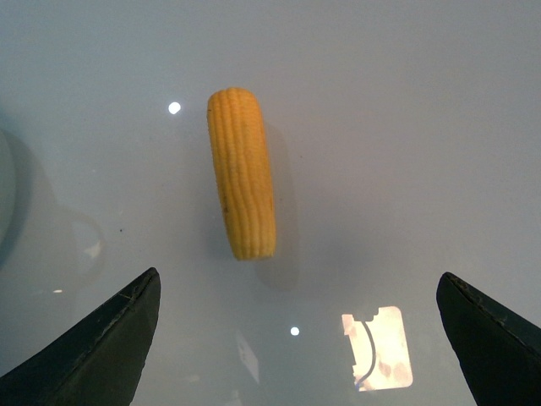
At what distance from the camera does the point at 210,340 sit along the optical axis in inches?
12.00

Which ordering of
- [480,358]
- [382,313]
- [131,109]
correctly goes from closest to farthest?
1. [480,358]
2. [382,313]
3. [131,109]

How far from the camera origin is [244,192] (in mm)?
273

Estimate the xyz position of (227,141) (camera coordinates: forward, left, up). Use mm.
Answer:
(280, 36, 54)

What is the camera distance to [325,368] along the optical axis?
0.290 metres

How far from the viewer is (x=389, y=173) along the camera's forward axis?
316mm

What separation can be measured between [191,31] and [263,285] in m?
0.292

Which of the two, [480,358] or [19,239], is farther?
[19,239]

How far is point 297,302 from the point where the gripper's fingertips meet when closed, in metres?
0.212

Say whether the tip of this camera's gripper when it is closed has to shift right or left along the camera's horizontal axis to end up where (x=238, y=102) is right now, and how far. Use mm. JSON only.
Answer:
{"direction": "left", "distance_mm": 35}

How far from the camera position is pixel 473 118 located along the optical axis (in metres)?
0.318

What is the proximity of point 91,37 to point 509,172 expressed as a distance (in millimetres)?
474

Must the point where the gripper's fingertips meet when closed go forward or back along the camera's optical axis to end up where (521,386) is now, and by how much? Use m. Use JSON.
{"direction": "back", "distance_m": 0.030}

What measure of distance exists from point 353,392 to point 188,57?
0.373m

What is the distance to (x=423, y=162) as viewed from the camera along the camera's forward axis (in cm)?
31.5

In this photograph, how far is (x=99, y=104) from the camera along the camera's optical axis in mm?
374

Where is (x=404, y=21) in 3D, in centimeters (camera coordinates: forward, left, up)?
(34.8, -13.9, 19.4)

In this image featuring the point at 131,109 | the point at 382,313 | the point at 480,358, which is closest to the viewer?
the point at 480,358

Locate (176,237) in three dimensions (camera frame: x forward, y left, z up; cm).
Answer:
(32.6, 9.2, -2.9)

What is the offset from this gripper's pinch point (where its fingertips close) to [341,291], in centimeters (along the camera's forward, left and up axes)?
(20.0, -5.6, -5.3)

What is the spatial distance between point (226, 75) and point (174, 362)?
0.950ft

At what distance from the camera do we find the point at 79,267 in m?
0.335

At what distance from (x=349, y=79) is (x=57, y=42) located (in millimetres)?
351

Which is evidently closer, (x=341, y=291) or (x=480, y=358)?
(x=480, y=358)

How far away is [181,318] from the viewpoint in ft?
1.021

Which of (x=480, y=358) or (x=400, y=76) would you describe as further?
(x=400, y=76)
